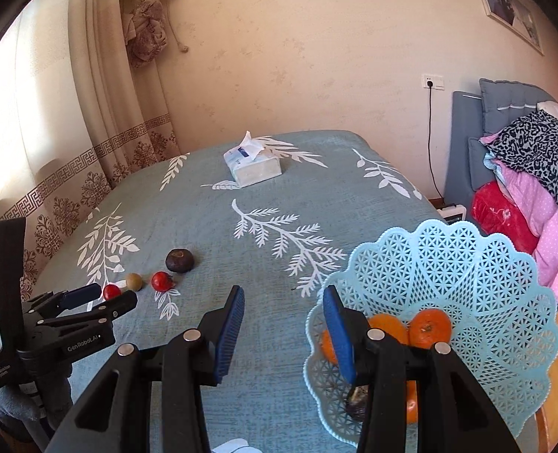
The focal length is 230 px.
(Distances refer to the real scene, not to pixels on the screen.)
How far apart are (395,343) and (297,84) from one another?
1.238 metres

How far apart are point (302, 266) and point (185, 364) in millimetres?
213

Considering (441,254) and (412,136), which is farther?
(412,136)

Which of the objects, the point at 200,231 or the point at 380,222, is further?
the point at 200,231

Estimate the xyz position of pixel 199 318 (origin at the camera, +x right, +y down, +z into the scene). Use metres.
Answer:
(-0.086, 0.099, 0.225)

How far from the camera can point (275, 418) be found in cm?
13.1

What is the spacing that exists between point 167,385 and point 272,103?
124.7cm

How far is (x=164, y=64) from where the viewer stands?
90.6cm

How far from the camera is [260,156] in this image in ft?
1.426

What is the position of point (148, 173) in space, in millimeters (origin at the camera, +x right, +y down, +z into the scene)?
(-407, -169, 617)

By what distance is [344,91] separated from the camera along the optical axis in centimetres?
104.0

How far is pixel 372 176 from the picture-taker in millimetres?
393

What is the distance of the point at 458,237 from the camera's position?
17.7 cm

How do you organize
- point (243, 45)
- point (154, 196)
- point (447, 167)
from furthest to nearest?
1. point (447, 167)
2. point (243, 45)
3. point (154, 196)

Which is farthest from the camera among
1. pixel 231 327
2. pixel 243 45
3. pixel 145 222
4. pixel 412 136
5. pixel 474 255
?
pixel 412 136

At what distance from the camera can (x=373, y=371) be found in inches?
2.33

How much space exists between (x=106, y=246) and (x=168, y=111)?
101.4 cm

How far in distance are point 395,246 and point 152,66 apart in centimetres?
133.8

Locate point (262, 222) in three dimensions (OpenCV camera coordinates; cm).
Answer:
(-2.5, -0.6, 34.4)

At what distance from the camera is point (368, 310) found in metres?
0.190

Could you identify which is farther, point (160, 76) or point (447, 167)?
point (447, 167)

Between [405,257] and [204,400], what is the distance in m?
0.231

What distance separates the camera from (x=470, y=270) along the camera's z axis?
16.5 centimetres
